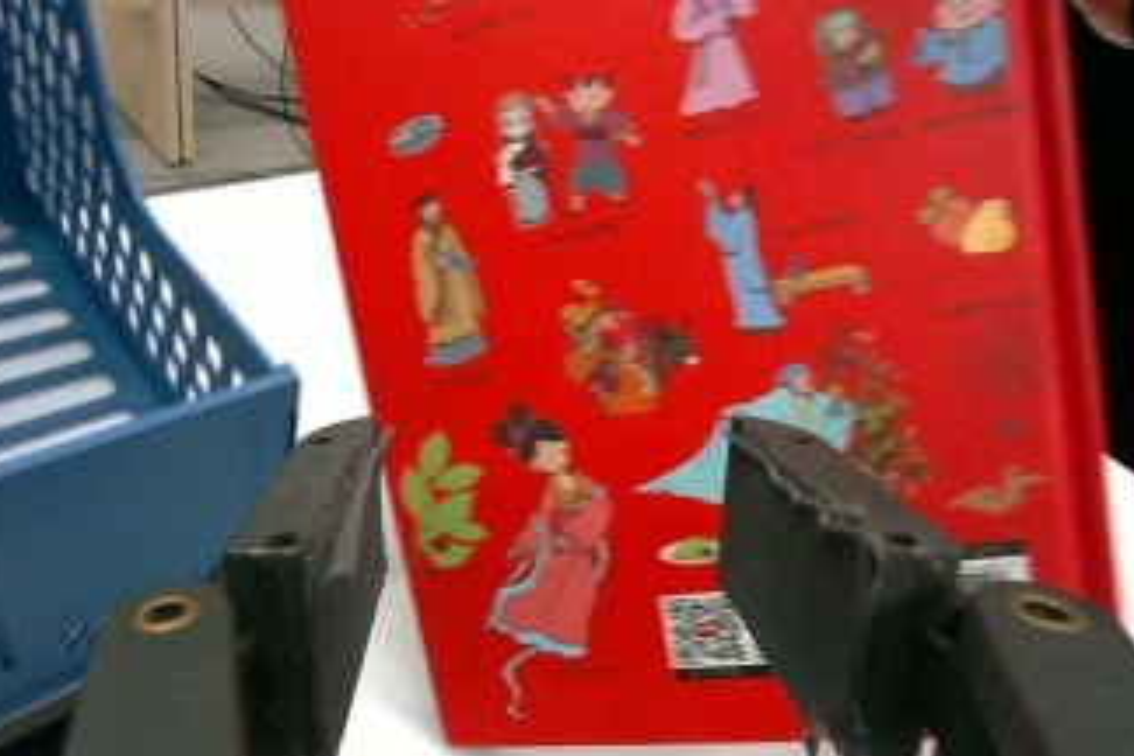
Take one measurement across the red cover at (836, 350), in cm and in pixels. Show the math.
Actual span ≈ 17.6 cm
Edges: (369, 379), (1089, 335)
Span in pixels = √((1089 - 369)² + (379 - 335)²) = 721 px
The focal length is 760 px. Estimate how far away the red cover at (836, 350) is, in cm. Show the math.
Depth = focal length × actual span / span in pixels = 760 × 17.6 / 721 = 18.6 cm
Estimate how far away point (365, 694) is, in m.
0.24
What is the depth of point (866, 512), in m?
0.08
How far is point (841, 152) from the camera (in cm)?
17.4
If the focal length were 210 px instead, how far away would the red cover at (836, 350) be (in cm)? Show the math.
Depth = focal length × actual span / span in pixels = 210 × 17.6 / 721 = 5.1 cm
